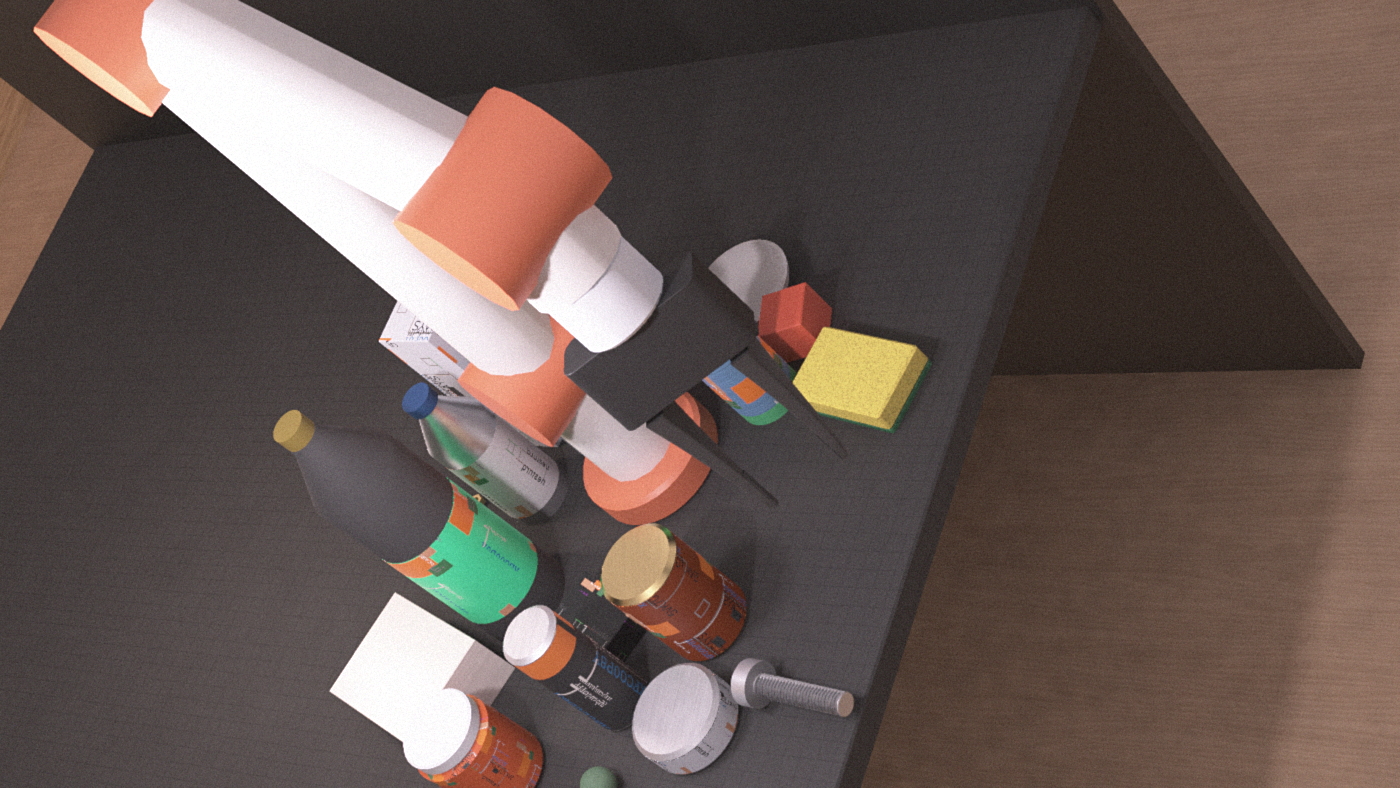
(1) What is the depth value of the point at (450, 467)?
(a) 1.97m
(b) 14.39m
(c) 7.41m
(d) 3.82m
Solution: (a) 1.97m
(2) I wonder if the point at (1067, 695) is further away from the camera than the sponge @ (861, 378).
(a) No
(b) Yes
Solution: (b) Yes
(3) Who's closer to the camera, the point at (385, 406) or the bottle @ (488, 454)?
(a) the bottle @ (488, 454)
(b) the point at (385, 406)
Solution: (a) the bottle @ (488, 454)
(4) Could you tell me how far apart the bottle @ (488, 454) and the bolt @ (768, 686) really are?
(a) 0.61m
(b) 1.59m
(c) 0.38m
(d) 0.98m
Solution: (c) 0.38m
(5) So how far away from us is the bolt @ (768, 686) in this picture?
(a) 0.41m
(b) 0.84m
(c) 0.20m
(d) 1.73m
Solution: (d) 1.73m
(6) How much distance separates the camera from the point at (574, 494)?
(a) 3.05m
(b) 2.03m
(c) 1.35m
(d) 4.59m
Solution: (b) 2.03m
(7) Find the distance between the point at (932, 190) and the camera.
(a) 4.15m
(b) 1.96m
Solution: (b) 1.96m
